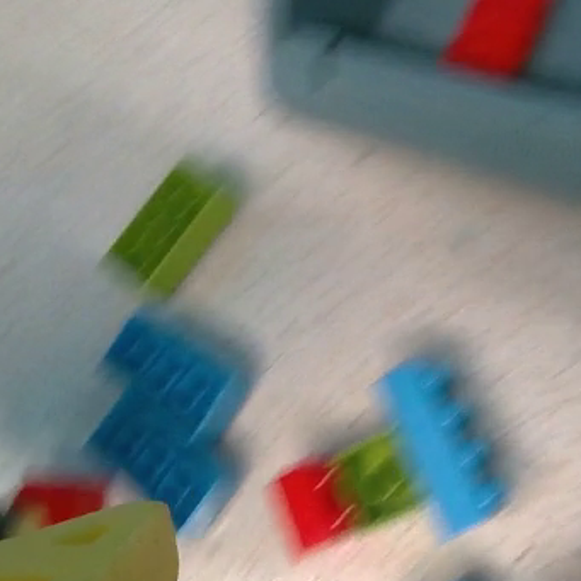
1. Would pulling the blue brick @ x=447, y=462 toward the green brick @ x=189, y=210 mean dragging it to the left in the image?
yes
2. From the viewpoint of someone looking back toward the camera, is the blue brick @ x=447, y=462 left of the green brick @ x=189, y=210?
yes
